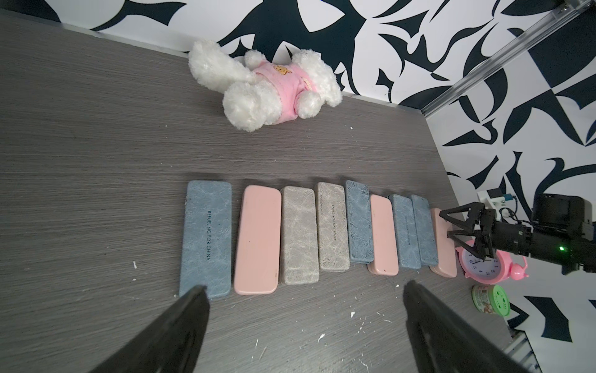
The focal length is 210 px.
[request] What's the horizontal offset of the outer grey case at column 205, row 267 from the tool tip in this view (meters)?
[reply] Roughly 0.136 m to the left.
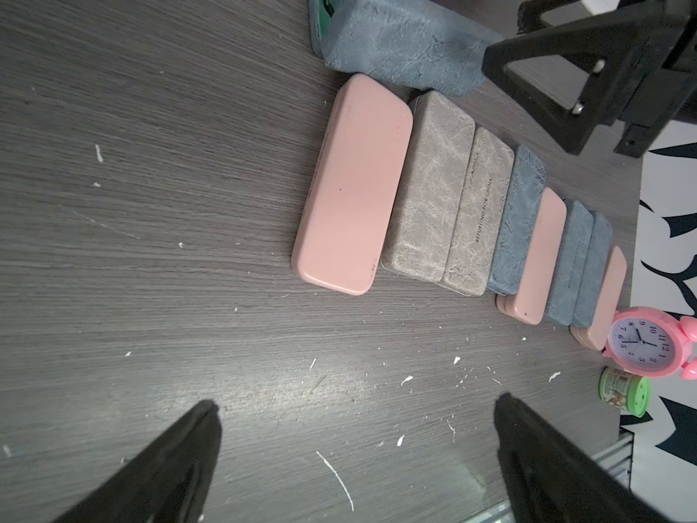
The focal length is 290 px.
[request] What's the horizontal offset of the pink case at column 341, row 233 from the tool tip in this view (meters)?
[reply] Roughly 0.008 m to the left.
